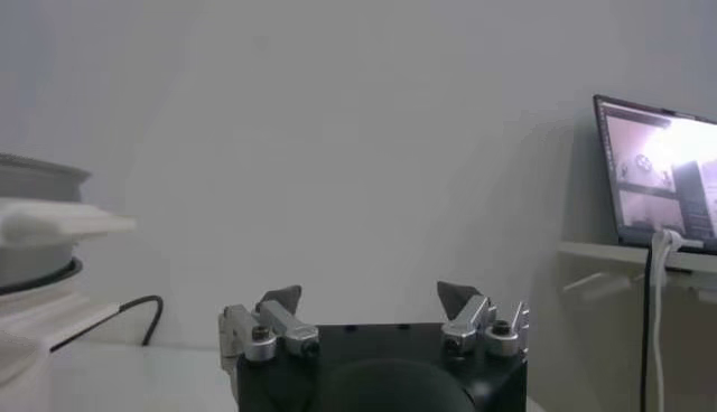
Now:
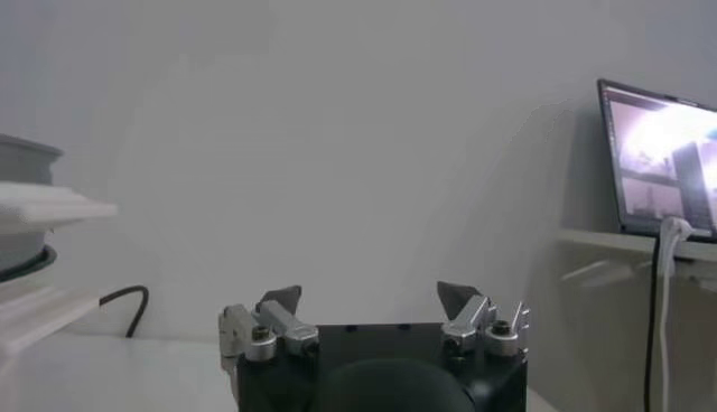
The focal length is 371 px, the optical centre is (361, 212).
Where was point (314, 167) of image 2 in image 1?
[319, 183]
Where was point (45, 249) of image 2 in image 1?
[72, 260]
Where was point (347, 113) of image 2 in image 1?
[350, 132]
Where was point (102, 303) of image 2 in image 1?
[122, 310]
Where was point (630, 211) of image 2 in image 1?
[627, 223]
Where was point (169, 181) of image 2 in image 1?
[183, 198]
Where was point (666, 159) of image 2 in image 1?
[664, 172]
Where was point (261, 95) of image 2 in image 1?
[269, 116]
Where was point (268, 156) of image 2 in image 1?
[275, 173]
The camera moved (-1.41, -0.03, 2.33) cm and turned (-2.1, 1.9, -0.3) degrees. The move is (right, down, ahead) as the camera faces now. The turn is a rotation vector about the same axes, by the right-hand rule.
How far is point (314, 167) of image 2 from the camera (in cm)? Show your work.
Match in image 1: (319, 183)
Lens distortion: small
Corrected for the turn = (319, 183) rotated by (2.1, -1.9, 0.3) degrees = (307, 169)
Disparity in x = 307 − 314 = -7 px, too small to triangulate
Depth ≈ 52.4 cm
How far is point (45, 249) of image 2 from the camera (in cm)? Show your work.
Match in image 1: (72, 260)
Lens distortion: small
Corrected for the turn = (72, 260) rotated by (2.1, -1.9, 0.3) degrees = (53, 246)
Disparity in x = 53 − 45 = 8 px, too small to triangulate
Depth ≈ 24.7 cm
